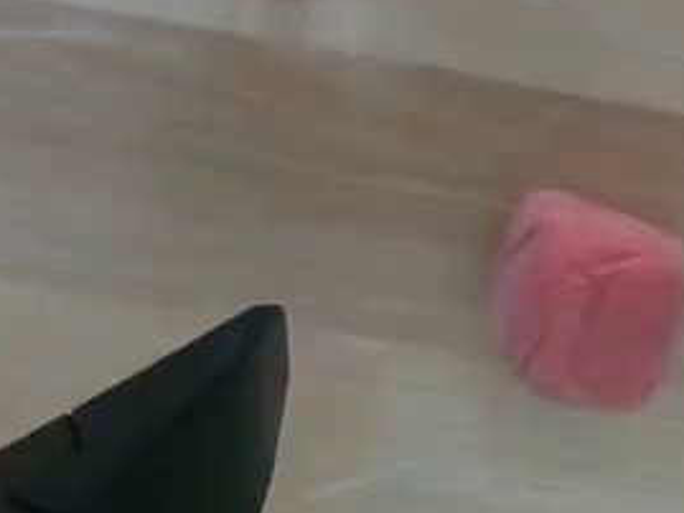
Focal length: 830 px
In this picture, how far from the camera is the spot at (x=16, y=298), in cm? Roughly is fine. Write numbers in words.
fourteen centimetres

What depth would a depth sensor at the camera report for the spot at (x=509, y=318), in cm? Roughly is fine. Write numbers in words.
twelve centimetres

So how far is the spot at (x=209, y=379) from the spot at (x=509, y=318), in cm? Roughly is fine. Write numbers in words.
five centimetres

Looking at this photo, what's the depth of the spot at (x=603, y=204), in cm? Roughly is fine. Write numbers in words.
twelve centimetres

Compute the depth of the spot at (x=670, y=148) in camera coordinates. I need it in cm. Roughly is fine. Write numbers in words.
twelve centimetres

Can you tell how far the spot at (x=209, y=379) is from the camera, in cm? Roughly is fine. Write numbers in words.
eight centimetres

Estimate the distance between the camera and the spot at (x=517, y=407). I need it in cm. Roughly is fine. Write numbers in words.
thirteen centimetres

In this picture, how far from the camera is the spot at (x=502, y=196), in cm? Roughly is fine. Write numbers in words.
twelve centimetres

